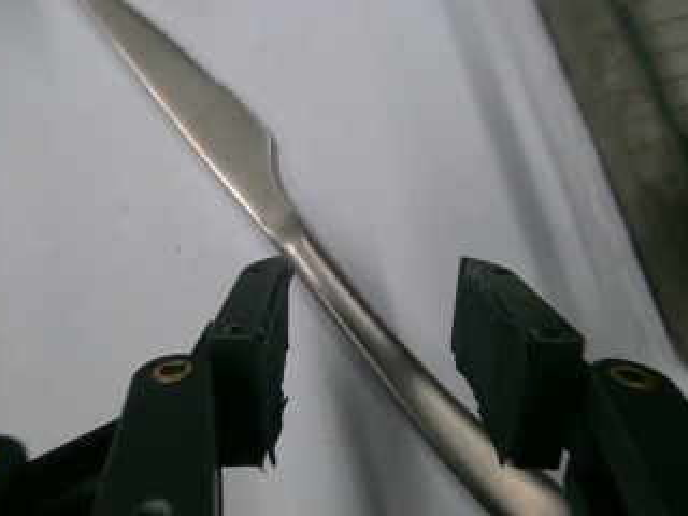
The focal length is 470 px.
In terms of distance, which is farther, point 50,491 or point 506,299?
point 506,299

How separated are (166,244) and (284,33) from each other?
0.262 feet

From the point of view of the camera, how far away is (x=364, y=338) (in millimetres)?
133

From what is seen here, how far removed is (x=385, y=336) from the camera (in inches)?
5.26

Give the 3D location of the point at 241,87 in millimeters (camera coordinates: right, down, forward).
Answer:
(-33, -55, 150)

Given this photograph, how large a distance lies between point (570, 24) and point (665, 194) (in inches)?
2.39

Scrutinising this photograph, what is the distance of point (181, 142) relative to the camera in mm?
146

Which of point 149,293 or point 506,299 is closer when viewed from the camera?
point 506,299

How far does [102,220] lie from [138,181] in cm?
1.6

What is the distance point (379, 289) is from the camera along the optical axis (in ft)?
0.46

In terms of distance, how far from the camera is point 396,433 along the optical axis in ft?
0.43

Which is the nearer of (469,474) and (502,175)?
(469,474)

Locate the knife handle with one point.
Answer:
(377, 345)

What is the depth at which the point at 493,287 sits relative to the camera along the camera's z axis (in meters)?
0.09

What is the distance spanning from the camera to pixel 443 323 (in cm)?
13.9

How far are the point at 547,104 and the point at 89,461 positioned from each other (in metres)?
0.16

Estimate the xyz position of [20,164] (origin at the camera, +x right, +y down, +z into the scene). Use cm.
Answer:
(-10.2, -2.9, 14.2)

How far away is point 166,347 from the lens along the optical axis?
0.440ft
